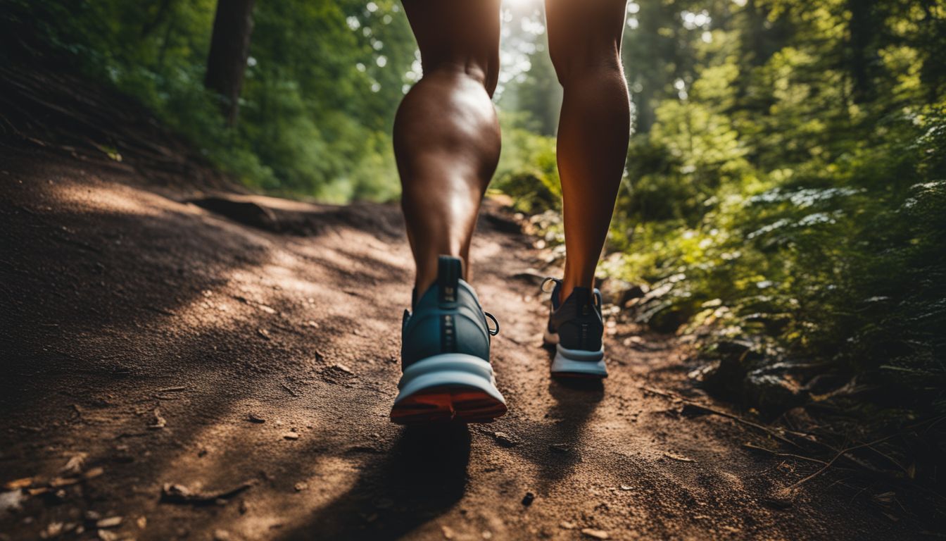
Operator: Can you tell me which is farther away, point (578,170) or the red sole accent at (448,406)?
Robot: I'd go with point (578,170).
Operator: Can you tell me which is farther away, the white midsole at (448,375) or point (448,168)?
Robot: I'd go with point (448,168).
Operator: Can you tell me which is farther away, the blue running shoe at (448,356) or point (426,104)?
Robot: I'd go with point (426,104).
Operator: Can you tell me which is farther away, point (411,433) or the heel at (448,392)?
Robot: I'd go with point (411,433).
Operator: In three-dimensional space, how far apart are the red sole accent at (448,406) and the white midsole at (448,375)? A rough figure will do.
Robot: Just about 5 centimeters.
